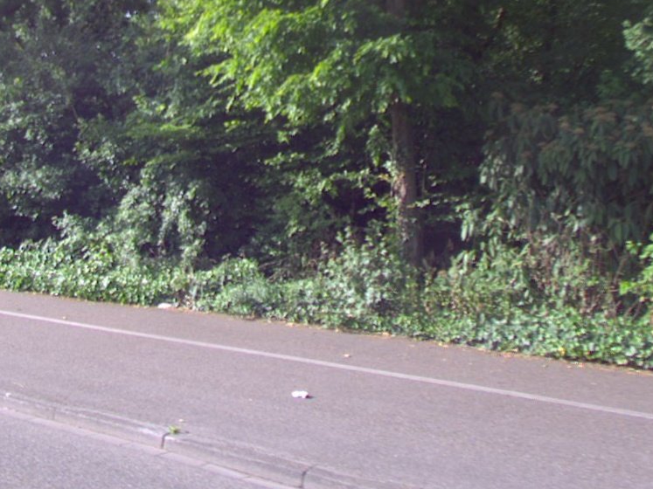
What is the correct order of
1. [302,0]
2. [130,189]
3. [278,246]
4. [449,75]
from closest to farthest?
[302,0] < [449,75] < [278,246] < [130,189]

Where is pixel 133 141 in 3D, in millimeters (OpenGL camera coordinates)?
(-2552, 1320, -11412)

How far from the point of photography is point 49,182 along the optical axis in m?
13.2

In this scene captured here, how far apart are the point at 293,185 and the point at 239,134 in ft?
3.63

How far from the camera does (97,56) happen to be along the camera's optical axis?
49.3ft

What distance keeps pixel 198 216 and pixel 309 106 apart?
3336 mm

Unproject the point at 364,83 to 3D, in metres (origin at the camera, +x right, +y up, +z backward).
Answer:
(0.36, 1.51, -8.60)

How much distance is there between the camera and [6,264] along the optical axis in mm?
12709

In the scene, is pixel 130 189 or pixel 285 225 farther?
pixel 130 189

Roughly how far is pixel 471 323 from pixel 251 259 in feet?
13.4

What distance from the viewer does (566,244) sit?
983 cm

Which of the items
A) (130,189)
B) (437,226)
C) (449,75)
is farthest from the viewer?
(130,189)

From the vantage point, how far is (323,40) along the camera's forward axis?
29.8 feet

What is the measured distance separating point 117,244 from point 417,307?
5380 millimetres

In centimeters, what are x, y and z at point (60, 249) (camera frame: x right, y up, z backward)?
(-438, -12, -1410)

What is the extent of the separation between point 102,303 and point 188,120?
2740 mm

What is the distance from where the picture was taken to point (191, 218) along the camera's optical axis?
12.3 metres

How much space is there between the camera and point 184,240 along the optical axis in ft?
38.3

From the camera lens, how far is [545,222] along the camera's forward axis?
9.84m

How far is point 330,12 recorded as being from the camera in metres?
9.75

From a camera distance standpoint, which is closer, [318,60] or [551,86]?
[318,60]

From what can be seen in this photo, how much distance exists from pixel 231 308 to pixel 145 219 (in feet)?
9.72

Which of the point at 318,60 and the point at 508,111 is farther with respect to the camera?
the point at 508,111
